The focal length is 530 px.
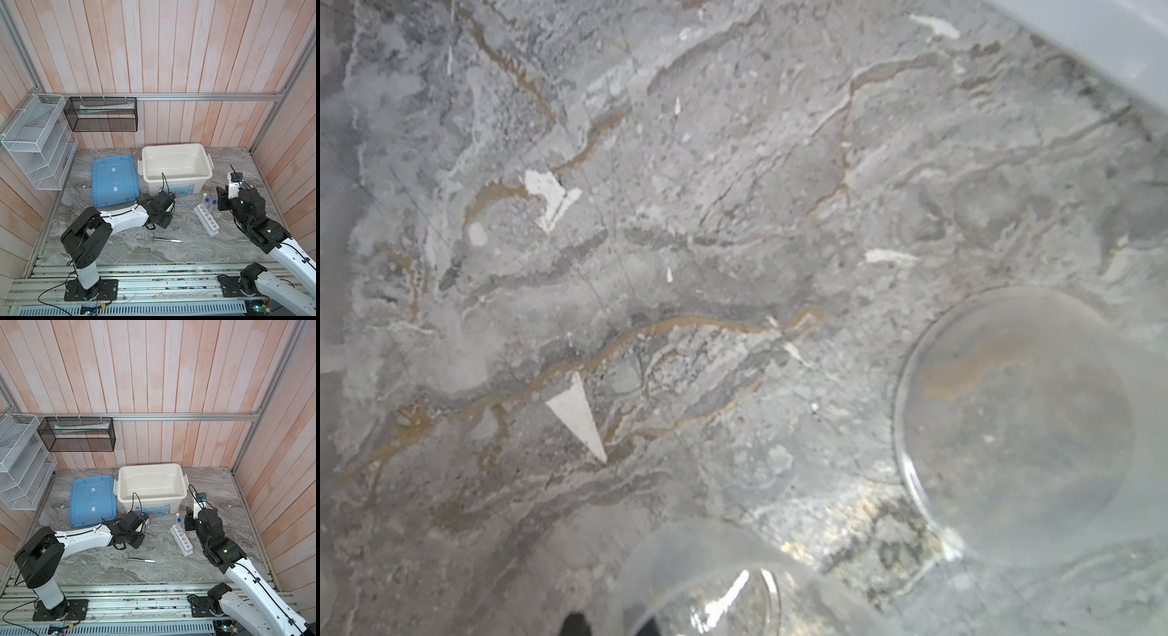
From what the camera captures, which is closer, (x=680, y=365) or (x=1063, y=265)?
(x=680, y=365)

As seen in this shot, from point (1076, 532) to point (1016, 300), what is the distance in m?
0.055

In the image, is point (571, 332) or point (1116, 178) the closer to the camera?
point (571, 332)

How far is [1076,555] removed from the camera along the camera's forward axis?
5.99 inches

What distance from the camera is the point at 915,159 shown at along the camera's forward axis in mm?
145

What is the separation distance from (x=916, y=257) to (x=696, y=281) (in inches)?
2.15

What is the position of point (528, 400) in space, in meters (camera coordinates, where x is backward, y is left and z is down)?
(-0.114, 0.050, 0.018)

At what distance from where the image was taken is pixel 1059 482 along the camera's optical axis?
0.498ft

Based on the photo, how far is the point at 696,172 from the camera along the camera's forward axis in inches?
5.06

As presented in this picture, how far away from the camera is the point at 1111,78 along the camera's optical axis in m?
0.159

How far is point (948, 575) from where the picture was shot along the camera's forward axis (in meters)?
0.142

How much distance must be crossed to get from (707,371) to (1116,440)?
0.338 feet

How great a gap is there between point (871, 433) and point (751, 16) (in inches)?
3.88

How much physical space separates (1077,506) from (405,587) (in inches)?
6.40

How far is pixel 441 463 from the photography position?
10.7cm

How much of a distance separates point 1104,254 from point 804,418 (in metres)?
0.085

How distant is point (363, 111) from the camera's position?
106 millimetres

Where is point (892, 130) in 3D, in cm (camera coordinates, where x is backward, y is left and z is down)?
(-14.4, -3.3, -4.2)

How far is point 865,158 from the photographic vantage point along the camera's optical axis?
0.464ft

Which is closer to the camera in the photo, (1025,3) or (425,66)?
(425,66)

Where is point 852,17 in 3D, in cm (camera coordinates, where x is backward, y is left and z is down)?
(-14.2, -2.4, -6.8)
